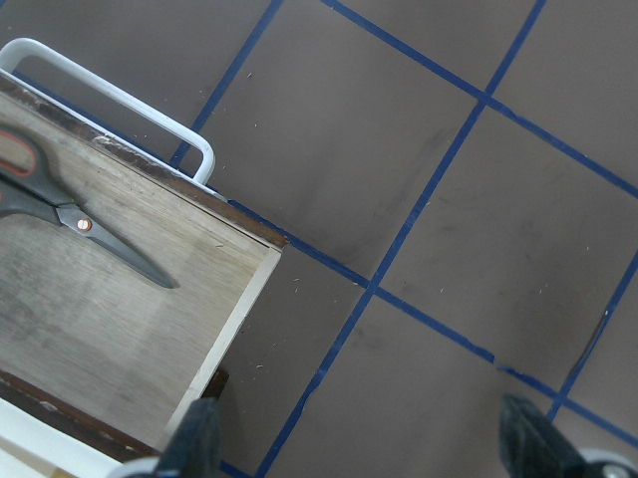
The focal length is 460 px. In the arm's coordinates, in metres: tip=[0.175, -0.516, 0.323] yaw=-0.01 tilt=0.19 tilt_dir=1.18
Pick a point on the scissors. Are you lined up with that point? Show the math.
Scissors: pixel (30, 191)
Spot straight below the gripper: (313, 319)
Gap right in the picture ≈ -0.218 m
Gap up in the picture ≈ 0.114 m
Picture right, in the arm's axes = (cos(yaw), sin(yaw)) = (cos(-0.01), sin(-0.01)) = (1.000, -0.010)
Picture up, in the arm's axes = (-sin(yaw), cos(yaw)) = (0.010, 1.000)
Move = gap right × picture right + gap up × picture up = -0.218 × (1.000, -0.010) + 0.114 × (0.010, 1.000) = (-0.217, 0.116) m
Target = tip + move = (0.175, -0.516) + (-0.217, 0.116) = (-0.042, -0.400) m
Distance to move = √((-0.217)² + 0.116²) = 0.246 m
Lined up (within 0.02 m)? 0.246 ≥ 0.02, so no
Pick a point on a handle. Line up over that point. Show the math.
Handle: pixel (23, 159)
Spot straight below the gripper: (313, 319)
Gap right in the picture ≈ -0.224 m
Gap up in the picture ≈ 0.139 m
Picture right, in the arm's axes = (cos(yaw), sin(yaw)) = (cos(-0.01), sin(-0.01)) = (1.000, -0.010)
Picture up, in the arm's axes = (-sin(yaw), cos(yaw)) = (0.010, 1.000)
Move = gap right × picture right + gap up × picture up = -0.224 × (1.000, -0.010) + 0.139 × (0.010, 1.000) = (-0.223, 0.141) m
Target = tip + move = (0.175, -0.516) + (-0.223, 0.141) = (-0.048, -0.375) m
Distance to move = √((-0.223)² + 0.141²) = 0.264 m
Lined up before moving (within 0.02 m)? 0.264 ≥ 0.02, so no
